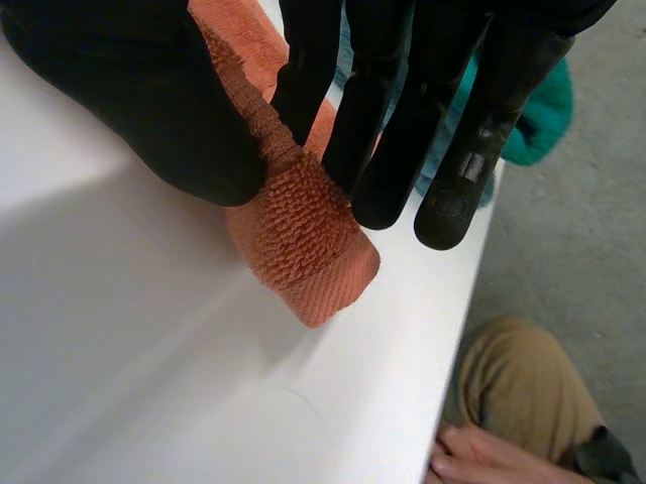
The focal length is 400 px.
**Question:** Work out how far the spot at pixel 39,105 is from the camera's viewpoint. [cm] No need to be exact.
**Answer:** Estimated at 14cm.

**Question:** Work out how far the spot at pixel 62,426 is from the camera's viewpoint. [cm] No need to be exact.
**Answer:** Estimated at 11cm.

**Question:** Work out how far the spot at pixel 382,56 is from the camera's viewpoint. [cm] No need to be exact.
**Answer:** Estimated at 13cm.

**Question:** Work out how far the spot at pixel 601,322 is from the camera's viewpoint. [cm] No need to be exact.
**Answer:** Estimated at 73cm.

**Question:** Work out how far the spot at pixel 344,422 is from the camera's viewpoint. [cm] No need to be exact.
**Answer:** Estimated at 18cm.

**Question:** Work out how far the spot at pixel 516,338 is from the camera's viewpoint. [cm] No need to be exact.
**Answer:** Estimated at 54cm.

